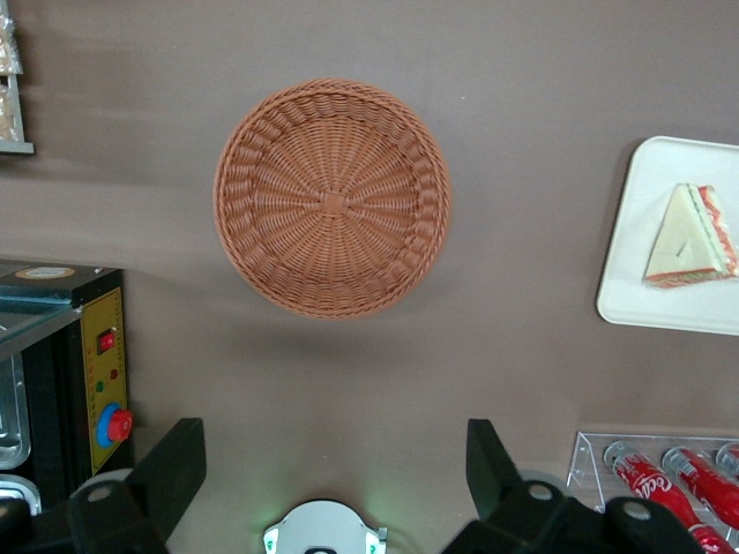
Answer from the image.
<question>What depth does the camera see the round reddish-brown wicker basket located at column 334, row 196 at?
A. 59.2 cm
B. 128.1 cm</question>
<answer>A.</answer>
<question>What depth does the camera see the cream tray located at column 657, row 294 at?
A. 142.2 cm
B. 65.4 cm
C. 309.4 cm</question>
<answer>B.</answer>
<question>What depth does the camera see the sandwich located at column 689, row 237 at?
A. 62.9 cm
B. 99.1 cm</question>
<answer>A.</answer>
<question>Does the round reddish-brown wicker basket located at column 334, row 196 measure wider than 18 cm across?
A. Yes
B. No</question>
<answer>A.</answer>
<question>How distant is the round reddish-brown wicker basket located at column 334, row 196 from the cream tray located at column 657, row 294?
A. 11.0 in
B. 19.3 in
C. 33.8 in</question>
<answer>B.</answer>
